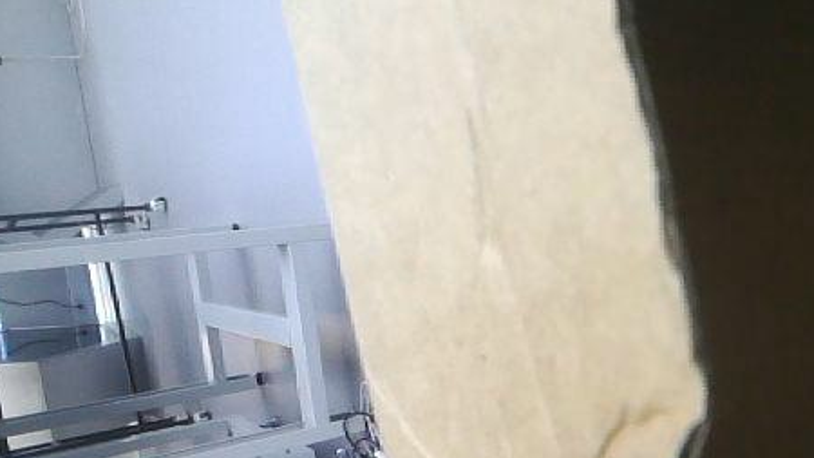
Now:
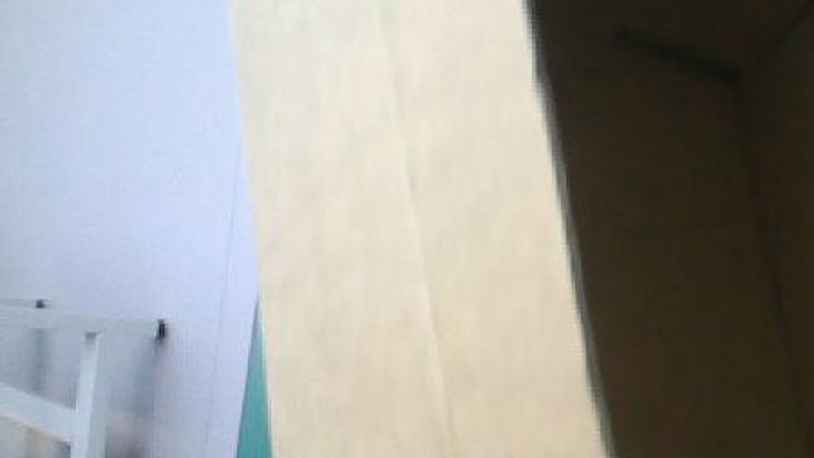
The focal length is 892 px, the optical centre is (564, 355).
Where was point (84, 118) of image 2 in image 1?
[226, 38]
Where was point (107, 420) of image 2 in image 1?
[316, 321]
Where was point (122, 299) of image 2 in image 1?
[300, 206]
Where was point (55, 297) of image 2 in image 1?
[244, 217]
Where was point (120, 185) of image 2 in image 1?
[272, 96]
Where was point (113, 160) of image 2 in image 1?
[260, 73]
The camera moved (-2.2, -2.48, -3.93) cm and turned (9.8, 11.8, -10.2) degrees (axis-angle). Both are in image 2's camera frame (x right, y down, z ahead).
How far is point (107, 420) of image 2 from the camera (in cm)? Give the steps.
Match in image 1: (316, 321)
Lens distortion: small
Without the rotation = (316, 321) rotated by (-9.8, -11.8, 10.2) degrees = (99, 413)
Shift in x = 99 - 107 = -8 px, too small to triangulate
Depth by eye ≈ 306.0 cm
